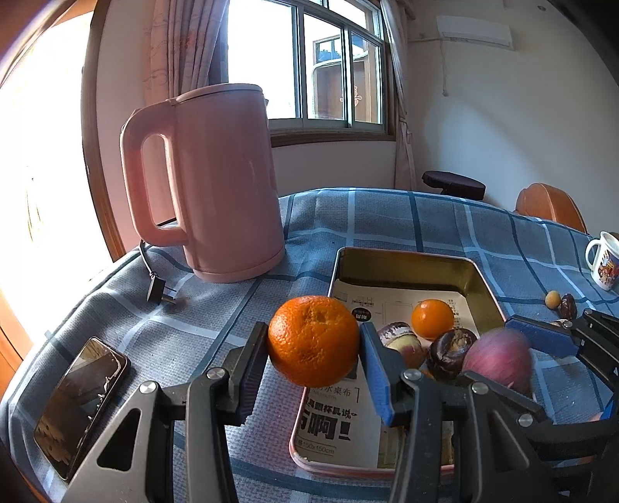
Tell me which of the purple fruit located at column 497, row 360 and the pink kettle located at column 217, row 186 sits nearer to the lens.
the purple fruit
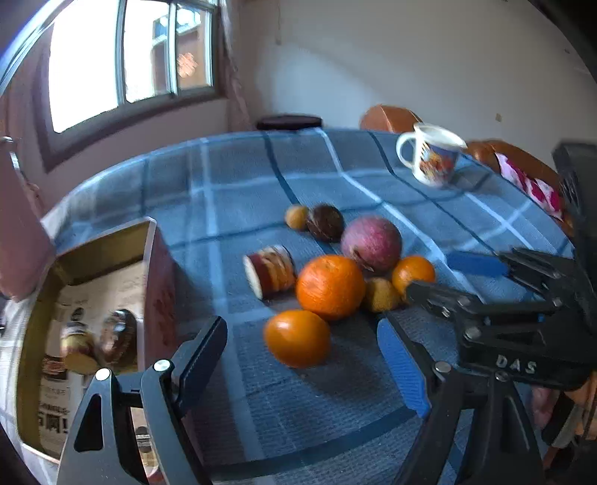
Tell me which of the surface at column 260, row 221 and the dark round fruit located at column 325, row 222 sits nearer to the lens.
the dark round fruit located at column 325, row 222
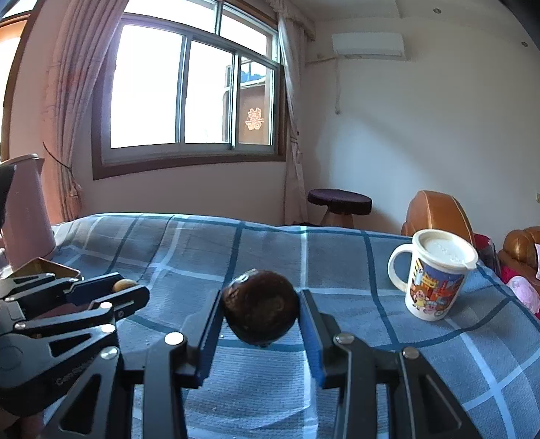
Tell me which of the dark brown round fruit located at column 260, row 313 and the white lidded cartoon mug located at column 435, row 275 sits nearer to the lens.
the dark brown round fruit
